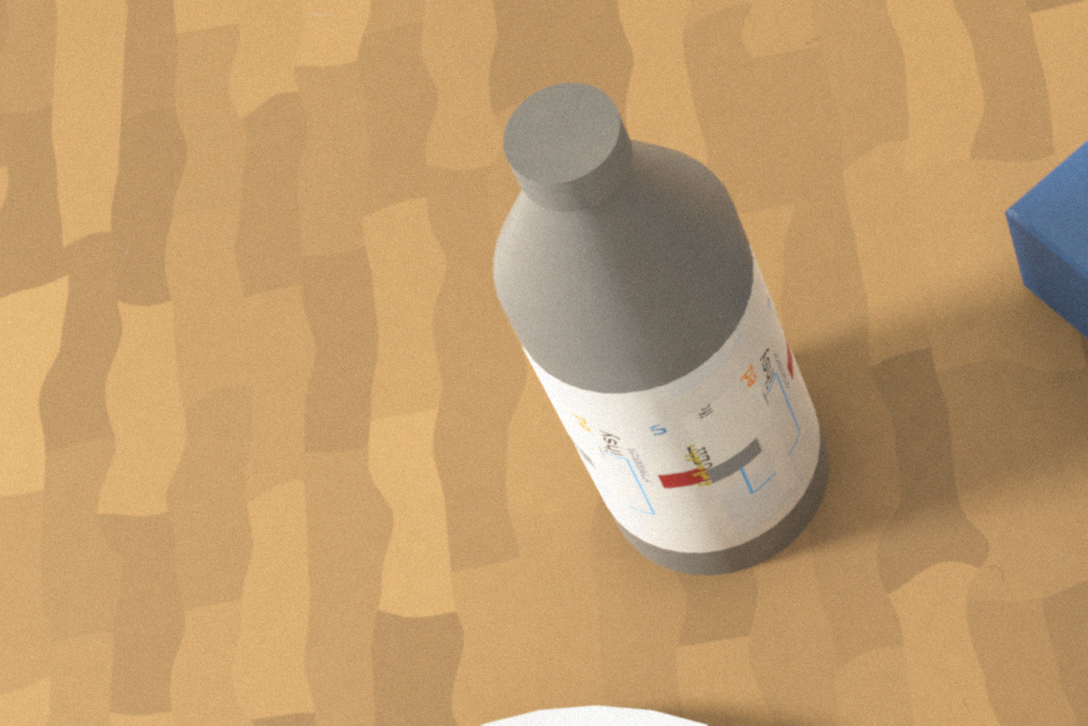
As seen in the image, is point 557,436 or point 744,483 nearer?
point 744,483

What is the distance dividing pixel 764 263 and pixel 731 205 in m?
0.143

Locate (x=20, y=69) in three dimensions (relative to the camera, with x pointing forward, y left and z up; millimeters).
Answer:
(1087, 180, 101)

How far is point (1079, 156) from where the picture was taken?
2.972 ft

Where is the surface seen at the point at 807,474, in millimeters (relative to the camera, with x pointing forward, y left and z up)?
(906, -75, -32)

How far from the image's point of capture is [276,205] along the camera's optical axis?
1029mm

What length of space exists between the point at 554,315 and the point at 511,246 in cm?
2.2

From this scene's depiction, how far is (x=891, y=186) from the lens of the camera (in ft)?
3.183

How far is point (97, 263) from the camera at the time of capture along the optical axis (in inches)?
40.80

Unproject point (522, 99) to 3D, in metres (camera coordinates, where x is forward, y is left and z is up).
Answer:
(1.024, 0.007, 0.085)

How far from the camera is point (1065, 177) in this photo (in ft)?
2.964

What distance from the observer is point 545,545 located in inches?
36.96

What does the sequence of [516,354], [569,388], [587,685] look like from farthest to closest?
[516,354]
[587,685]
[569,388]

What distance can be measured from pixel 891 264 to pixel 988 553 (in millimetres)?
103

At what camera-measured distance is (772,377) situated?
861 millimetres

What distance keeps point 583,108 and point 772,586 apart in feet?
0.616

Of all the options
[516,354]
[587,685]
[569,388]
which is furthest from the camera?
[516,354]

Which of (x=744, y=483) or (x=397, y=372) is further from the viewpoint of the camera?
(x=397, y=372)

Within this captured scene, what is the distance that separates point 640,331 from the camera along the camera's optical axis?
81.0 cm

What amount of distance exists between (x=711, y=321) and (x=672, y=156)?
0.146ft

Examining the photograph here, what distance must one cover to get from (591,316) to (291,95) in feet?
0.890

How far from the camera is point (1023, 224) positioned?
90.0 centimetres
